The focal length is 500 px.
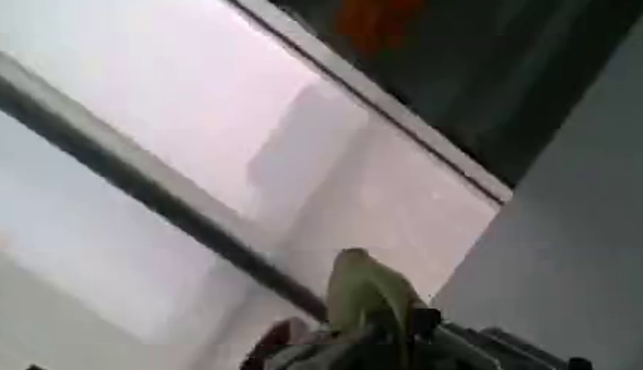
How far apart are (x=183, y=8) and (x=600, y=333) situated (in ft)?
5.227

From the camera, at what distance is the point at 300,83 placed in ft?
5.504

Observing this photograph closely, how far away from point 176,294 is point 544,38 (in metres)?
1.485

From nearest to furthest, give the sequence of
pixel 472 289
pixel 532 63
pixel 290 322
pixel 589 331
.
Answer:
pixel 589 331 → pixel 472 289 → pixel 532 63 → pixel 290 322

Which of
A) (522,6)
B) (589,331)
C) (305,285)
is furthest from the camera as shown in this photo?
(305,285)

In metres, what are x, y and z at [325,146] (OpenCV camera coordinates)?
(0.020, -0.133, 1.714)

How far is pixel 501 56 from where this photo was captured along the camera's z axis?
1.335 metres

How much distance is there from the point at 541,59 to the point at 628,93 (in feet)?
2.073

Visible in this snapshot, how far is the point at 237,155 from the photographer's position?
174.2 centimetres

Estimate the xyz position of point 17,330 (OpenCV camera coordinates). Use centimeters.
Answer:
(-109.3, 52.8, 188.2)

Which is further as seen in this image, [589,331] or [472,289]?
[472,289]

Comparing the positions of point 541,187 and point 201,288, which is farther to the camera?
point 201,288

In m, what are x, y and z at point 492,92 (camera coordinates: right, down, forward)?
(0.433, -0.234, 1.217)

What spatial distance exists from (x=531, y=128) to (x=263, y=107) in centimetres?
87.4

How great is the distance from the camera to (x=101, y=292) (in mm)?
1859

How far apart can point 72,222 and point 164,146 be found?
16.91 inches

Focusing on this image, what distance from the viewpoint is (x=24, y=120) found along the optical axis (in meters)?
1.744

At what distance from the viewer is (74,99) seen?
173.1 cm

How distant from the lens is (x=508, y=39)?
1369 millimetres

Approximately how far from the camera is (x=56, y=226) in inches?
71.59

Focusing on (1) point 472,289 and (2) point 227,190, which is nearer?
(1) point 472,289

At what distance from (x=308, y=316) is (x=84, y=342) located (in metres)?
0.824

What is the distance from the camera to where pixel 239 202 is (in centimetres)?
177.7
